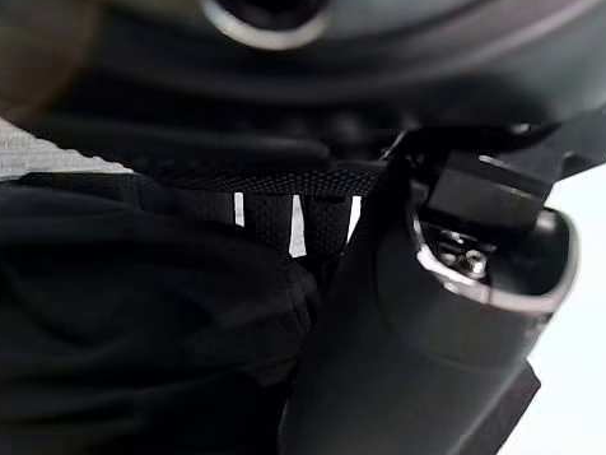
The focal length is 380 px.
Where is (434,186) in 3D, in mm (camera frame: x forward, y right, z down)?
(64, 22, -7)

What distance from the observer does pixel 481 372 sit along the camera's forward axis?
0.058 m

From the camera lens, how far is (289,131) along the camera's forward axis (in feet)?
0.191

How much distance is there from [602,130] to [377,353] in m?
0.056

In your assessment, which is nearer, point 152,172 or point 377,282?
point 377,282

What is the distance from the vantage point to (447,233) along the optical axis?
64 mm

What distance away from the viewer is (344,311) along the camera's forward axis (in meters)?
0.066

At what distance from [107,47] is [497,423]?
0.358 feet

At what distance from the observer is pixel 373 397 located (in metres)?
0.065

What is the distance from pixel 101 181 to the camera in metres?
0.141

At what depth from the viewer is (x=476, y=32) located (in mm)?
44

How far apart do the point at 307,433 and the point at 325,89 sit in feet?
0.210

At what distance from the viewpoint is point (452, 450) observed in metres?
0.069

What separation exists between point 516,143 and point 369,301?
0.113 ft

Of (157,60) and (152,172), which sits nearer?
(157,60)

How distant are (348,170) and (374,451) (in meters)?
0.056

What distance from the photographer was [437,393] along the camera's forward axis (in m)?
0.061

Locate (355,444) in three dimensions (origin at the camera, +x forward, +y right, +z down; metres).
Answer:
(0.070, 0.010, 0.041)

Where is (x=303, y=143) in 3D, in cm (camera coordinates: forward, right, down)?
(6.1, 0.0, -1.3)

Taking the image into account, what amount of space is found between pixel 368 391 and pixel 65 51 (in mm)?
64

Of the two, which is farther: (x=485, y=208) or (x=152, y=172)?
(x=152, y=172)
